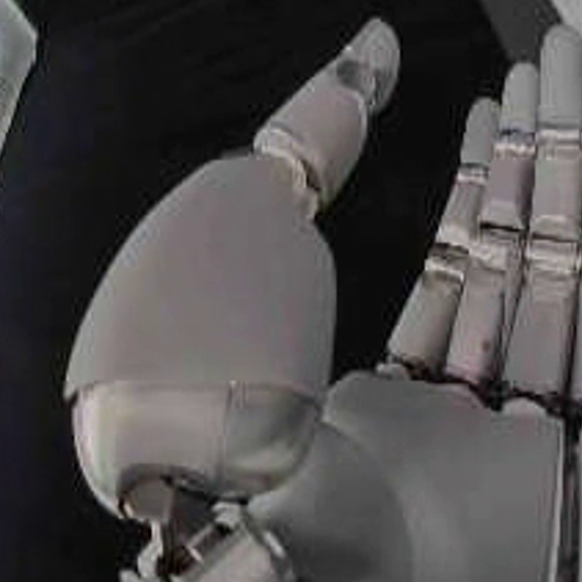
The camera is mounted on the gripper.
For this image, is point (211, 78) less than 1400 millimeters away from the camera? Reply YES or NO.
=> YES
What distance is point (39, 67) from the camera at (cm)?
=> Estimated at 149.2 centimeters.
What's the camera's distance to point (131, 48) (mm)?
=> I'd say 1325 millimeters.
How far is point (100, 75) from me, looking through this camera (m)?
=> 1.336 meters, roughly.
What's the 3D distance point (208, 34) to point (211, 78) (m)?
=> About 0.207 meters.
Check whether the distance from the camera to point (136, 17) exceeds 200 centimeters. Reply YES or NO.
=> NO
